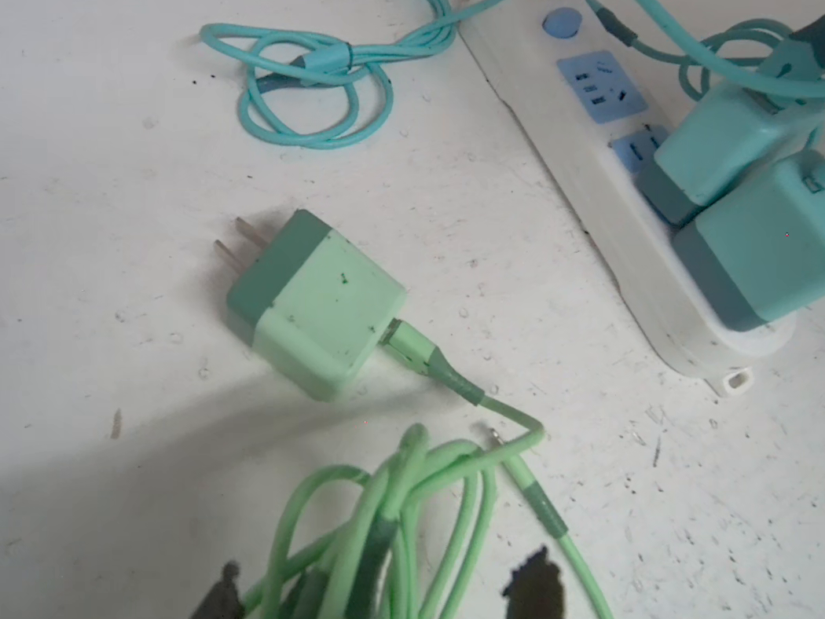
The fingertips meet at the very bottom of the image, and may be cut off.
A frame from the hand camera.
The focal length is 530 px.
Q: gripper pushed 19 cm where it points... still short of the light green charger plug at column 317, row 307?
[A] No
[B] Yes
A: [A]
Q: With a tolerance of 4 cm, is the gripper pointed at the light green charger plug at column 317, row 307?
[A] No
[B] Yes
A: [B]
